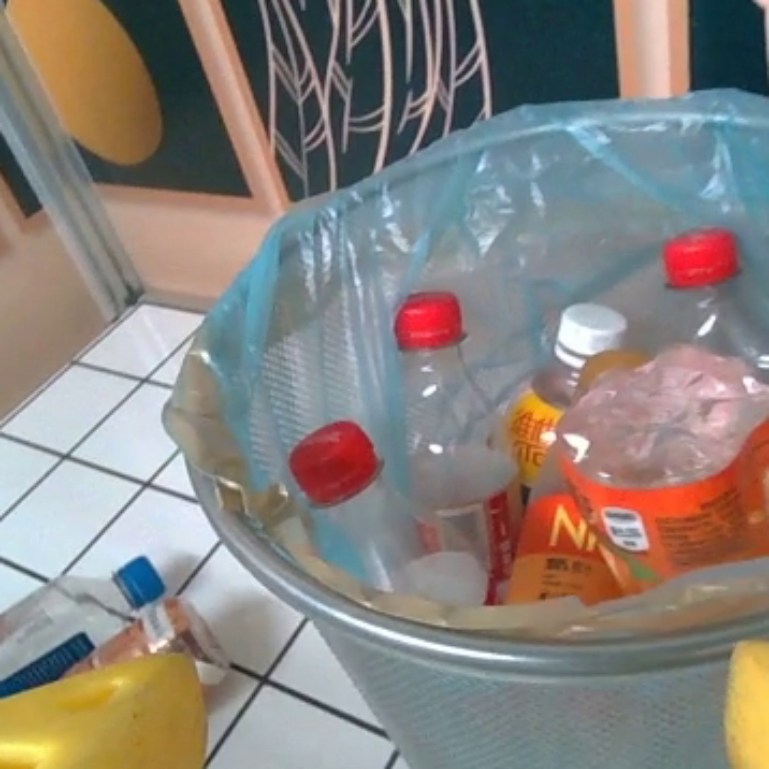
Suppose the red cap near (336, 462) is moved to where the bottle near (465, 480) now sits. Which way does it go in the image, left or right?
=> Right.
Sweeping your eyes across the image from left to right, which do you reach first, the red cap near (336, 462) or the bottle near (465, 480)?
=> The red cap.
